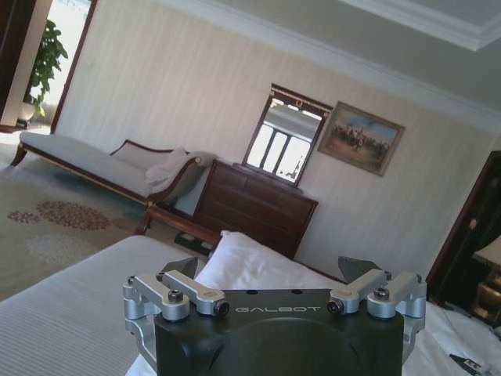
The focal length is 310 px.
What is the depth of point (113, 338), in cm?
89.7
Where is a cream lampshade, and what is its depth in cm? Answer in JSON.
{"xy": [489, 254], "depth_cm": 224.5}
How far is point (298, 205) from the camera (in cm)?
317.3
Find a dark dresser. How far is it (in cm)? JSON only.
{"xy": [244, 201], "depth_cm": 322.1}
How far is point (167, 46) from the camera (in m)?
3.62
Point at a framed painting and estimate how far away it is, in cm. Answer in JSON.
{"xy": [361, 139], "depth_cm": 349.9}
